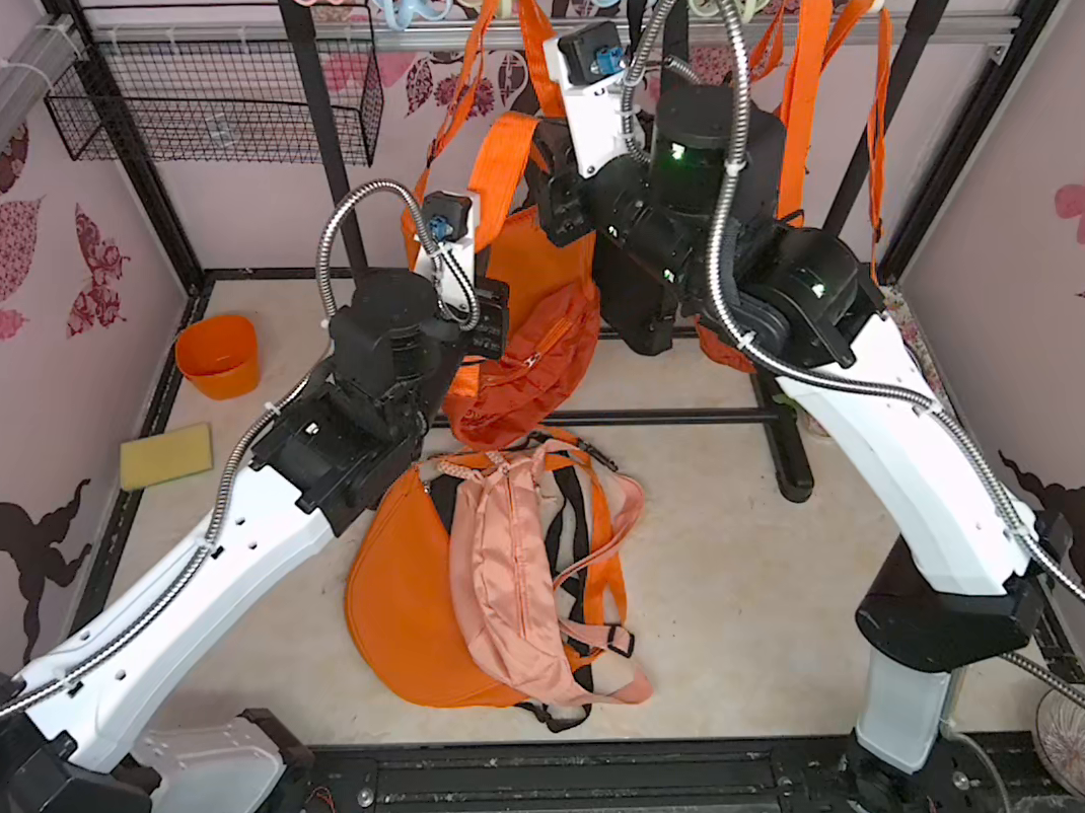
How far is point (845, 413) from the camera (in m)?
0.431
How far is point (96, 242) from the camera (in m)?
1.001
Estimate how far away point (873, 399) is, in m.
0.420
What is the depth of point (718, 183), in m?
0.401
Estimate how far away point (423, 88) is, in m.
1.030
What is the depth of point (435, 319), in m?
0.484
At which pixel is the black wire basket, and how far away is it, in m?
(314, 100), 0.716 m
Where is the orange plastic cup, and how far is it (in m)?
(210, 349), 1.126 m
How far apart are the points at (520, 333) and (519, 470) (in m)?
0.177
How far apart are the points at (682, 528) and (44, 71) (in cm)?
92.8
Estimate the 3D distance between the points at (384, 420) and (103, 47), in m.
0.748
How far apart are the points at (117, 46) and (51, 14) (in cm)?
7.4
